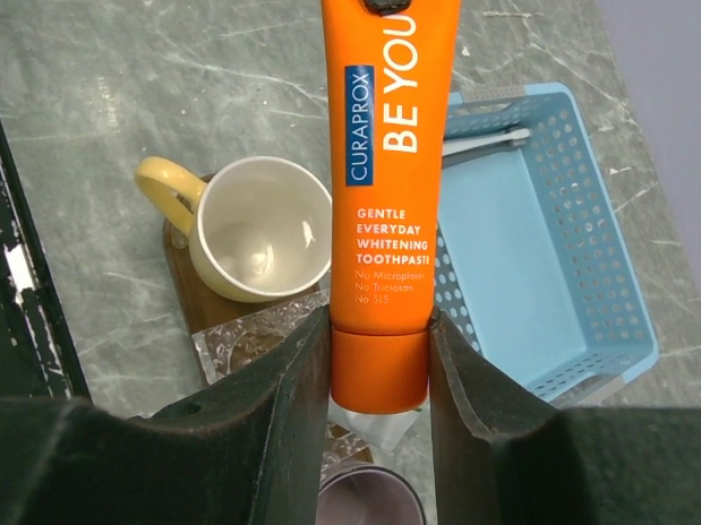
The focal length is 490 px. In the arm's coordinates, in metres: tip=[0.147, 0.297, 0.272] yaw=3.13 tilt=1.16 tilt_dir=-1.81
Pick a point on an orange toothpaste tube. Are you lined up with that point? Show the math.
Orange toothpaste tube: at (386, 157)
Spot straight below the gripper: (380, 318)
Offset right in the picture ≈ -0.010 m
Offset up in the picture ≈ 0.039 m
Picture right, in the arm's axes = (cos(yaw), sin(yaw)) = (cos(3.13), sin(3.13)) = (-1.000, 0.012)
Picture up, in the arm's axes = (-sin(yaw), cos(yaw)) = (-0.012, -1.000)
Move = offset right * picture right + offset up * picture up = -0.010 * (-1.000, 0.012) + 0.039 * (-0.012, -1.000) = (0.010, -0.039) m
Goal = tip + move = (0.147, 0.297) + (0.010, -0.039) = (0.157, 0.258) m
Distance to move = sqrt(0.010^2 + (-0.039)^2) = 0.040 m
Lined up (within 0.02 m)? 0.040 >= 0.02, so no
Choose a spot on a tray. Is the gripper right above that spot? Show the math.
Tray: at (196, 302)
Spot straight below the gripper: (380, 318)
Offset right in the picture ≈ -0.036 m
Offset up in the picture ≈ 0.032 m
Picture right, in the arm's axes = (cos(yaw), sin(yaw)) = (cos(3.13), sin(3.13)) = (-1.000, 0.012)
Picture up, in the arm's axes = (-sin(yaw), cos(yaw)) = (-0.012, -1.000)
Move = offset right * picture right + offset up * picture up = -0.036 * (-1.000, 0.012) + 0.032 * (-0.012, -1.000) = (0.036, -0.032) m
Goal = tip + move = (0.147, 0.297) + (0.036, -0.032) = (0.183, 0.265) m
Distance to move = sqrt(0.036^2 + (-0.032)^2) = 0.048 m
Lined up (within 0.02 m)? 0.048 >= 0.02, so no
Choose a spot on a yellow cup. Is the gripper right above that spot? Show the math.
Yellow cup: at (256, 231)
Spot straight below the gripper: (380, 318)
Offset right in the picture ≈ 0.000 m
Offset up in the picture ≈ 0.086 m
Picture right, in the arm's axes = (cos(yaw), sin(yaw)) = (cos(3.13), sin(3.13)) = (-1.000, 0.012)
Picture up, in the arm's axes = (-sin(yaw), cos(yaw)) = (-0.012, -1.000)
Move = offset right * picture right + offset up * picture up = 0.000 * (-1.000, 0.012) + 0.086 * (-0.012, -1.000) = (-0.001, -0.086) m
Goal = tip + move = (0.147, 0.297) + (-0.001, -0.086) = (0.146, 0.211) m
Distance to move = sqrt((-0.001)^2 + (-0.086)^2) = 0.086 m
Lined up (within 0.02 m)? 0.086 >= 0.02, so no
